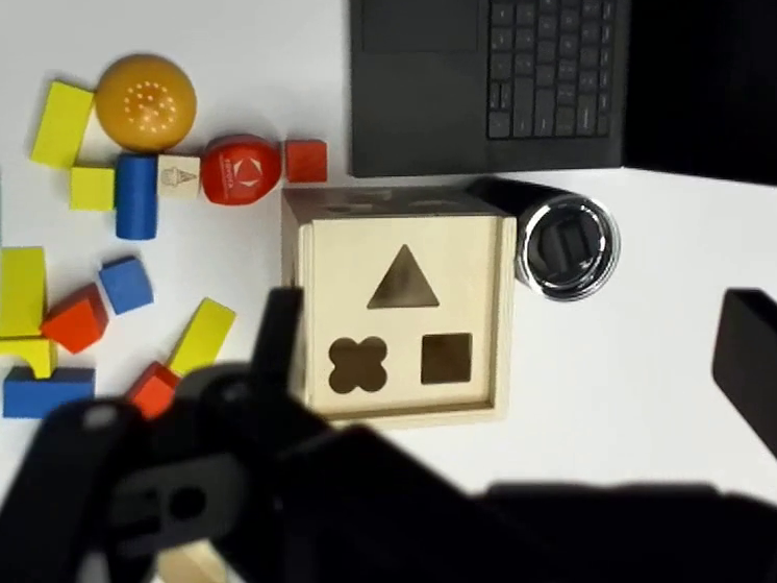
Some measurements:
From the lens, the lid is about 0.490 metres away.
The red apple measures 0.057 metres across.
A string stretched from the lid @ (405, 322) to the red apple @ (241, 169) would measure 0.159 metres.
